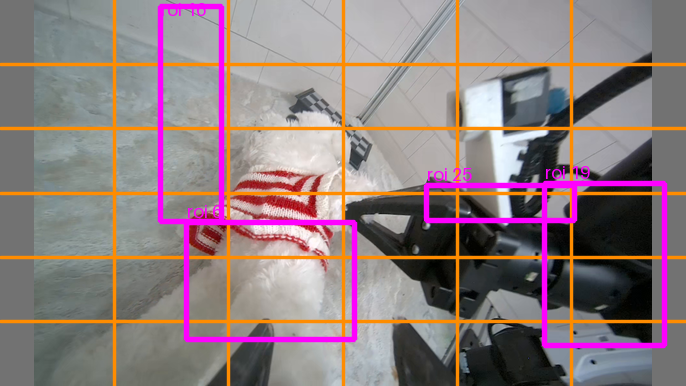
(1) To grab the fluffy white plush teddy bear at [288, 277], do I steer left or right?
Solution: left
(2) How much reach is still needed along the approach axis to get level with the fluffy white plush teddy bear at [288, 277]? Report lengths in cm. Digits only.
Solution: 5.1
